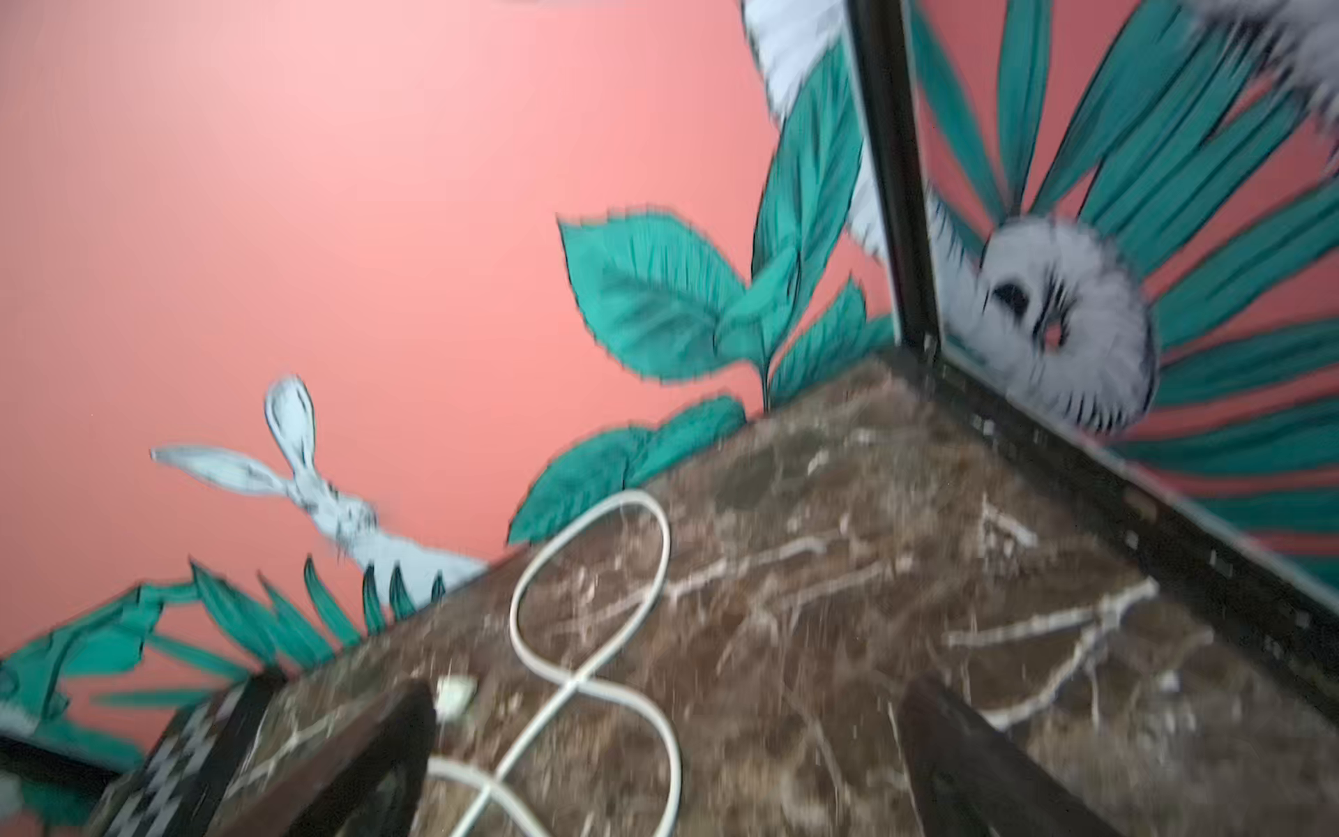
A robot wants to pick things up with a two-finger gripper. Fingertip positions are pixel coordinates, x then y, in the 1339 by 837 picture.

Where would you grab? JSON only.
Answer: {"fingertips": [[453, 741], [478, 661]]}

